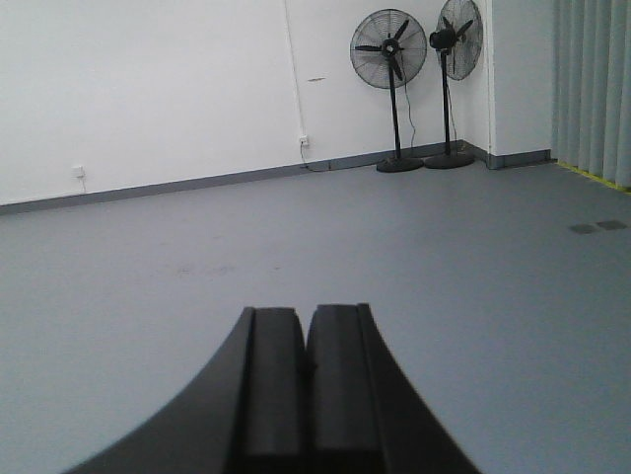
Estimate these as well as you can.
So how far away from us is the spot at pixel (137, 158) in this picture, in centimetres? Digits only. 422.3
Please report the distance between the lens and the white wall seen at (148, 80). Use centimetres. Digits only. 401.6
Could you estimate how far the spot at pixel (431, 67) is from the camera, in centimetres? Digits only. 397.4
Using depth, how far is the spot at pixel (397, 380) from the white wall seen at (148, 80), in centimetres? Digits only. 427.9
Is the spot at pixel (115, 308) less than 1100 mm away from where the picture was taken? no
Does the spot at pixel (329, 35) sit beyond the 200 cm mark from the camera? yes
